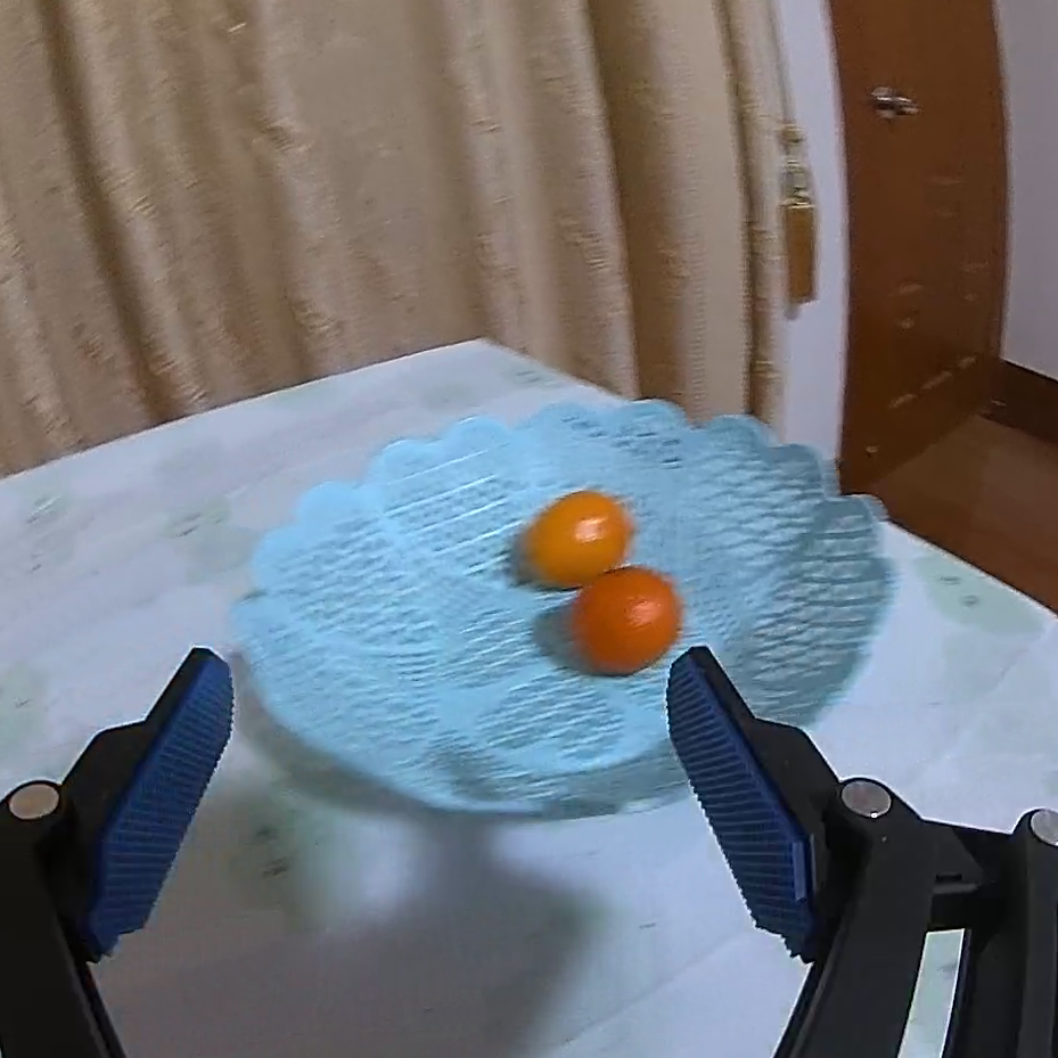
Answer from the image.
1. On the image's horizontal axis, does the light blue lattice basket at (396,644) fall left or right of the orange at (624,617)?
left
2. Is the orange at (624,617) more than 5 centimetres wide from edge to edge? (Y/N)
N.
